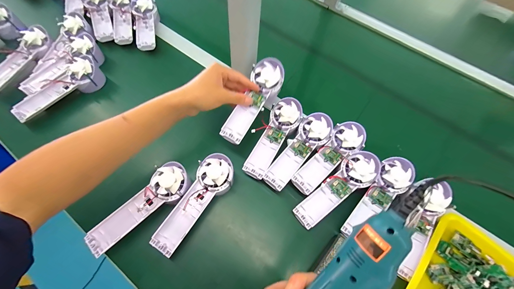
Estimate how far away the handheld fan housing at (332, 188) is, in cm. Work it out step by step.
Opposite edges: (296, 217), (377, 157)
True span: about 18.5 cm
Apparent span = sqrt((377 - 296)^2 + (217 - 157)^2) = 101 px
Focal length: about 220 px
Distance from the camera = focal length * true span / apparent span = 220 * 18.5 / 101 = 40.3 cm
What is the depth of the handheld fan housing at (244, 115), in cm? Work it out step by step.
Opposite edges: (277, 58), (232, 143)
True span: about 18.4 cm
Apparent span = sqrt((277 - 232)^2 + (143 - 58)^2) = 96 px
Distance from the camera = focal length * true span / apparent span = 220 * 18.4 / 96 = 42.2 cm
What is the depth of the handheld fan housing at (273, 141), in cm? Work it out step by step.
Opposite edges: (294, 98), (254, 178)
True span: about 17.7 cm
Apparent span = sqrt((294 - 254)^2 + (178 - 98)^2) = 89 px
Distance from the camera = focal length * true span / apparent span = 220 * 17.7 / 89 = 43.8 cm
